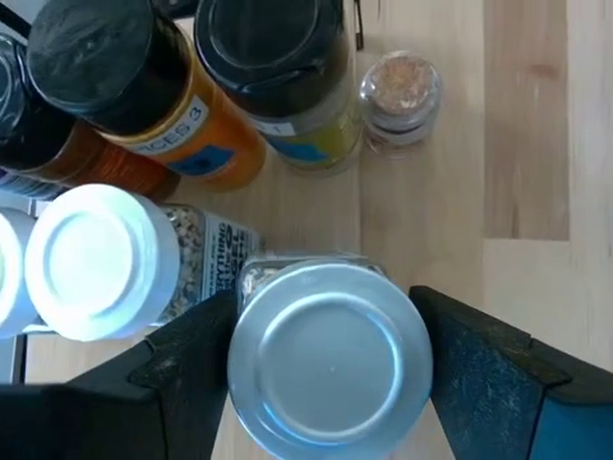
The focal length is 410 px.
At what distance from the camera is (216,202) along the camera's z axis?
0.729ft

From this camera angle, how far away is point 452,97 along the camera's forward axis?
0.251m

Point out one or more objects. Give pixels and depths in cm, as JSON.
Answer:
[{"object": "silver lid", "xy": [331, 358], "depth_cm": 8.8}]

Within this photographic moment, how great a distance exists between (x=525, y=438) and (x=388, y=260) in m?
0.183

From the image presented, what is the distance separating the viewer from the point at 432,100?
0.661 ft

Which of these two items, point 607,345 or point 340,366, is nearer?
point 340,366

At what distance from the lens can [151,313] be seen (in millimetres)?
115

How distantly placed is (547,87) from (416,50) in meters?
0.077

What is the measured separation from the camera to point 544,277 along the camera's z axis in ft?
0.754

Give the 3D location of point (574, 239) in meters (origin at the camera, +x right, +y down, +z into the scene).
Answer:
(0.145, 0.005, 0.229)

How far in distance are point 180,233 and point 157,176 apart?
8.7 cm

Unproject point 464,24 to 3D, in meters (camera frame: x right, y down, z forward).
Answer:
(0.095, -0.125, 0.255)

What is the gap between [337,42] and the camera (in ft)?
0.385

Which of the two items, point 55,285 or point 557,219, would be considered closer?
point 55,285

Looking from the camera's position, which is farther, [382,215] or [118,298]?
[382,215]

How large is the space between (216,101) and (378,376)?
0.115 meters

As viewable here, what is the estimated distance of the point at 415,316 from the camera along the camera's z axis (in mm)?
89

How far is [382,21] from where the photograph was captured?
0.870 feet
